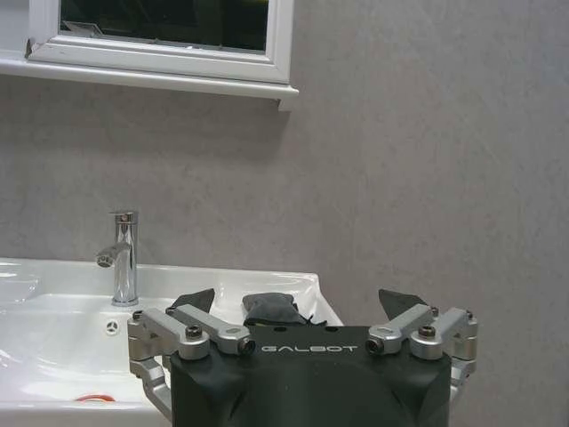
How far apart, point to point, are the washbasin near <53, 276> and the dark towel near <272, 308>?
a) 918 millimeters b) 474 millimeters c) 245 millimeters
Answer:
b
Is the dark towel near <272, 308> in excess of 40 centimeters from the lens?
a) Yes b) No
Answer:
a
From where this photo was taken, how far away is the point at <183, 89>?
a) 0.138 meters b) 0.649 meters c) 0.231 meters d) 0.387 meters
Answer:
b
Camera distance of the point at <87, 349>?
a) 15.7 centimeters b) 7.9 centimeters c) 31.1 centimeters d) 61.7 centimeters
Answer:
d
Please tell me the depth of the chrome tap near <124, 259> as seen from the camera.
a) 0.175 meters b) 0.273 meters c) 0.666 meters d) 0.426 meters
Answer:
c
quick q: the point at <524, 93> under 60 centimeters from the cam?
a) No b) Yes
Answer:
a
